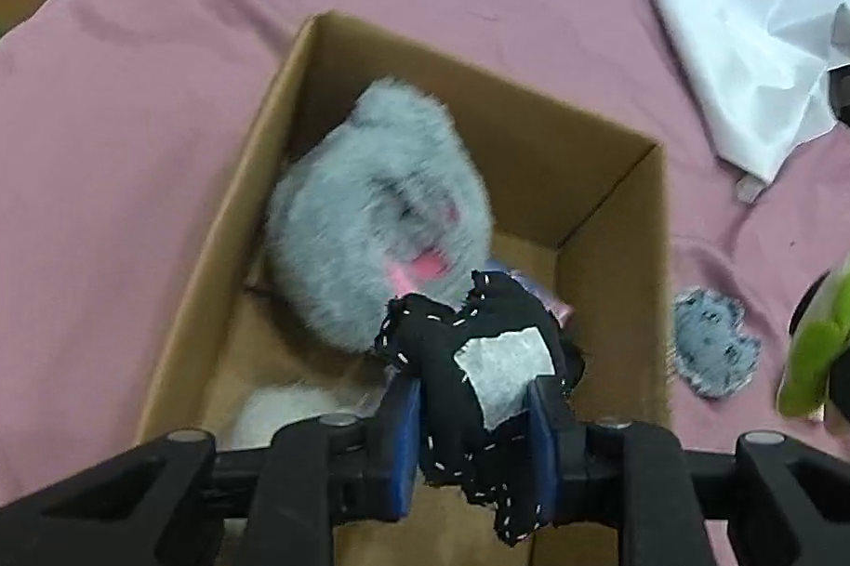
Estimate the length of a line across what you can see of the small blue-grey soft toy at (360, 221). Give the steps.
Actual size ≈ 8.2 cm
Opposite edges: (274, 265), (472, 165)
Size in pixels = √((472 − 274)² + (265 − 165)²) = 222 px
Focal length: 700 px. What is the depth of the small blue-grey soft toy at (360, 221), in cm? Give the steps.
Depth = focal length × actual size ÷ size in pixels = 700 × 8.2 ÷ 222 = 25.9 cm
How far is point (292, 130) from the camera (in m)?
0.285
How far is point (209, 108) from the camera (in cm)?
31.5
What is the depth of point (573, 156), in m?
0.297
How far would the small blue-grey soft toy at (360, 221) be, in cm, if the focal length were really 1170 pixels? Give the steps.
Depth = focal length × actual size ÷ size in pixels = 1170 × 8.2 ÷ 222 = 43.2 cm
